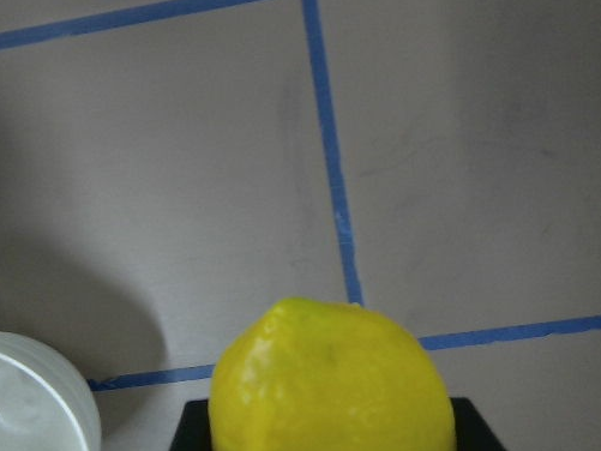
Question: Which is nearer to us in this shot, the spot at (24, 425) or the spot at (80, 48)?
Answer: the spot at (80, 48)

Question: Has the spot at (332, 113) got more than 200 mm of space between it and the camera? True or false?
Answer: true

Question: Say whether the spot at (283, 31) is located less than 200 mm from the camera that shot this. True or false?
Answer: false

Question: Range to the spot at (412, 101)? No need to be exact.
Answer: approximately 342 mm

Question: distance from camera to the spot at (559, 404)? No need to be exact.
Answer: approximately 379 mm

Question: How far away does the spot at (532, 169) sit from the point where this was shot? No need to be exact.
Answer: approximately 348 mm

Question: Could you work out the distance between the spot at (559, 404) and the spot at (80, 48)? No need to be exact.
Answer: approximately 389 mm

